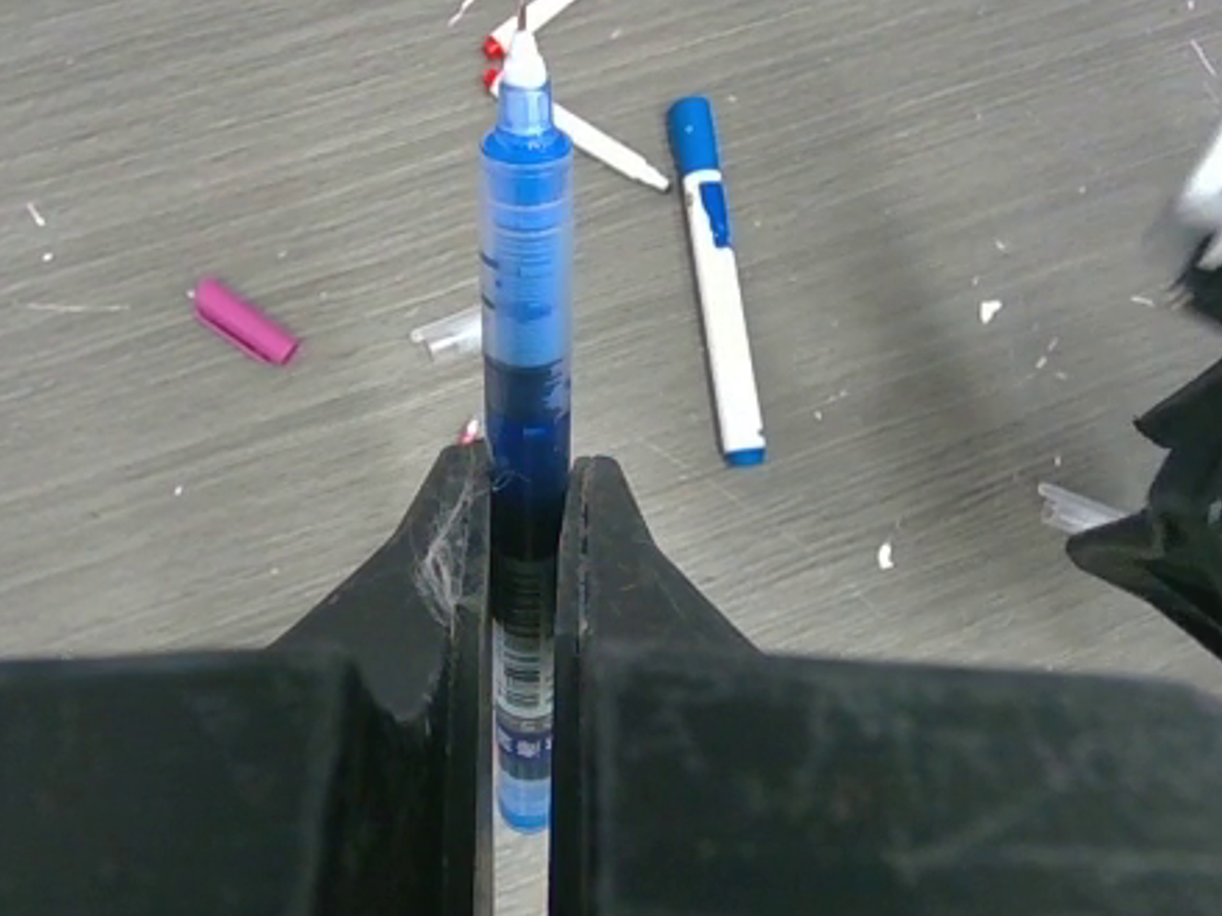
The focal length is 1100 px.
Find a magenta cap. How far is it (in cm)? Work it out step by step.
Location: (224, 310)
Edge pixels: (196, 291), (290, 356)
Apparent size = sqrt((290 - 196)^2 + (356 - 291)^2) = 114 px
True size: about 4.2 cm
Distance from the camera = focal length * true size / apparent size = 1100 * 4.2 / 114 = 40.5 cm
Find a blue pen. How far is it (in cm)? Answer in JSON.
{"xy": [524, 154], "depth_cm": 10.1}
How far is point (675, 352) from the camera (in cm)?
41.5
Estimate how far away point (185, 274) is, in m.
0.408
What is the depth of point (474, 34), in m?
0.437
